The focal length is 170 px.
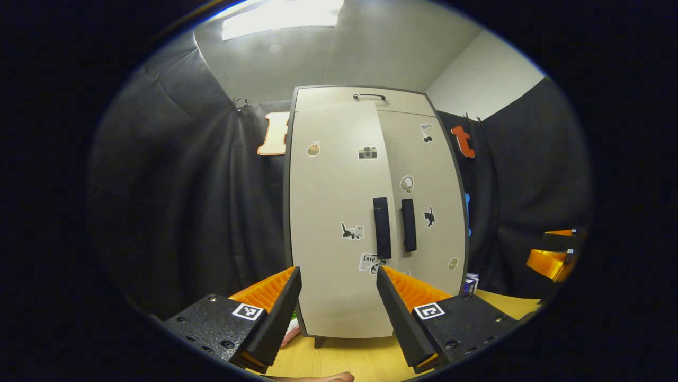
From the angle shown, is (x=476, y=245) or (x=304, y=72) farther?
(x=304, y=72)

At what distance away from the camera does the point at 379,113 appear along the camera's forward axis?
0.483 m

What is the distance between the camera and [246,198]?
724mm

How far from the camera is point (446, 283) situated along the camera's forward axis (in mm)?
356

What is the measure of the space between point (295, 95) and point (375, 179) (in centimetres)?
45.2

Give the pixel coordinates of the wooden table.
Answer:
(339,360)

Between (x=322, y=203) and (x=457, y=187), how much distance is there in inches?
15.47

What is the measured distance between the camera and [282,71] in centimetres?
124.7

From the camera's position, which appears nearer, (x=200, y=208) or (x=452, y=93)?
(x=200, y=208)

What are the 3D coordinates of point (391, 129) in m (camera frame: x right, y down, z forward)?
(0.163, -0.226, 0.464)

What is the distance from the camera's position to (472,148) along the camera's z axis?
2.743ft

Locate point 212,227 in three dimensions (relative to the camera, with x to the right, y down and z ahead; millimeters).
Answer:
(-522, 157, 550)

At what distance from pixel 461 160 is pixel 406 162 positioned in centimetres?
72.5

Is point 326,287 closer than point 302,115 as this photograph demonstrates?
Yes

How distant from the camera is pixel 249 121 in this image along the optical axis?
80.9 centimetres

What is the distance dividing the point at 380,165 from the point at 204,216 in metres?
0.678

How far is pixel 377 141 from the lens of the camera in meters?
0.403

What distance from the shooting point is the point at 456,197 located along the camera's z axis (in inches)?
16.04
